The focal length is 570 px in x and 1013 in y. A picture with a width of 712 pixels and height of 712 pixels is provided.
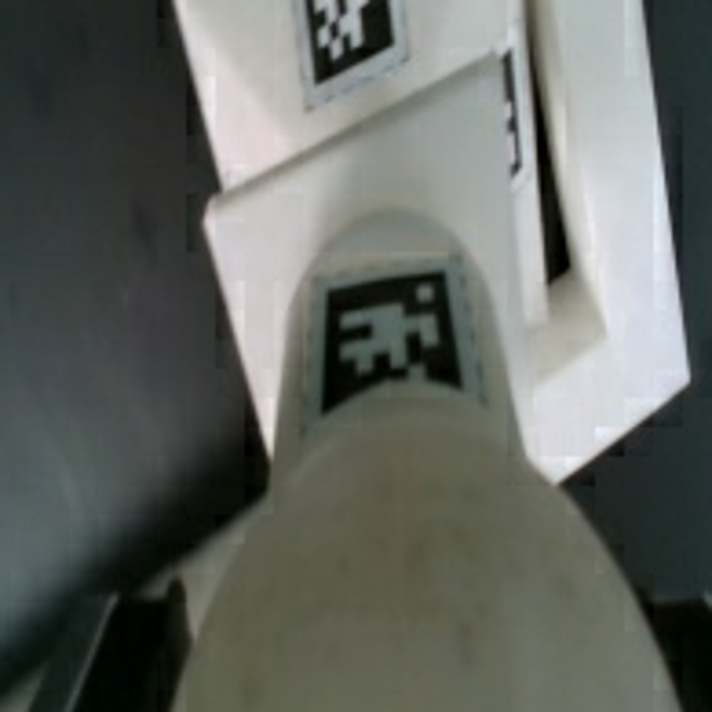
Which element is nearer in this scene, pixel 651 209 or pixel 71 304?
pixel 651 209

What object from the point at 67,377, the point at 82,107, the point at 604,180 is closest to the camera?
the point at 604,180

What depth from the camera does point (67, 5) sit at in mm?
162

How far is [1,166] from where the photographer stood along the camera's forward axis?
0.568 feet

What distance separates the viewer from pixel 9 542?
0.205 m

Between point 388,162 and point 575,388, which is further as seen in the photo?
point 575,388

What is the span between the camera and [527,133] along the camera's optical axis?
0.154m

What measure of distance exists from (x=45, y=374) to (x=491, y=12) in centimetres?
15.1

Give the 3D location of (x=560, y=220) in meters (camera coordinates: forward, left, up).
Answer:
(0.173, -0.062, 0.023)

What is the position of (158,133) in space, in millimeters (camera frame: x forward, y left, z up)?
(171, 58, 37)

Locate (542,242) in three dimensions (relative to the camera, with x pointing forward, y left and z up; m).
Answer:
(0.164, -0.053, 0.018)

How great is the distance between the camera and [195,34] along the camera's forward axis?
0.508 ft

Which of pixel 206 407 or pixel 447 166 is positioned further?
pixel 206 407

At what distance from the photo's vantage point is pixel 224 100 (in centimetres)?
15.7

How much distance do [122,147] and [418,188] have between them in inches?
3.96

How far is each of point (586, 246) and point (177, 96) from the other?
0.387 ft

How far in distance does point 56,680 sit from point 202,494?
115 mm

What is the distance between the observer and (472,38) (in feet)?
0.478

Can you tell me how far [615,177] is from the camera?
5.69 inches

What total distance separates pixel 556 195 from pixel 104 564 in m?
0.168

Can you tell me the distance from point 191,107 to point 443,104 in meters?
0.088

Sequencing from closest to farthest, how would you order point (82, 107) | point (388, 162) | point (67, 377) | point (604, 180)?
point (388, 162) < point (604, 180) < point (82, 107) < point (67, 377)

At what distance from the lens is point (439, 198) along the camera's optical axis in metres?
0.116
